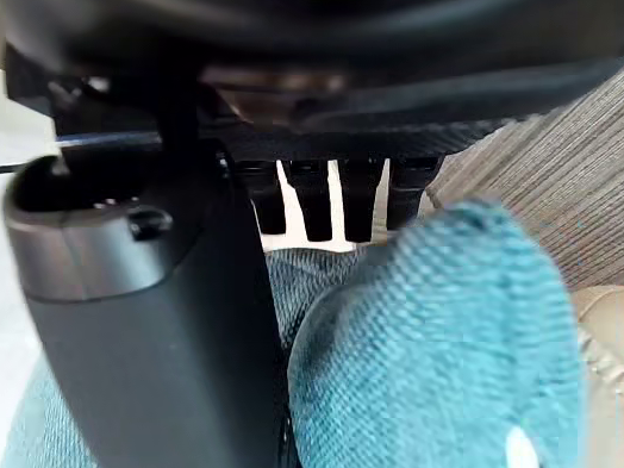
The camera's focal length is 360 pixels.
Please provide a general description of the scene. Dark gripper parts occupy the top and left of this close-up view. Below them is a soft, ribbed blue material, part of which is blurred. A finely striped greyish-beige surface and part of a beige item appear on the right.
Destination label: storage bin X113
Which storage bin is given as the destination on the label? Storage bin X113.
How far is the spot at pixel 363,416 from where the picture was taken in millimetres? I'd say 73 millimeters.
I'd like the distance from the camera to the spot at pixel 393,284. [millimetres] The spot at pixel 393,284 sits about 68 millimeters away.
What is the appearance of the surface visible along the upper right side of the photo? A finely striped, greyish-beige surface.
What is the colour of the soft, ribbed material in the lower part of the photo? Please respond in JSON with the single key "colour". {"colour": "blue"}
Find the distance between the point seen at 442,366 and the camera. [millimetres] 65 millimeters or so.
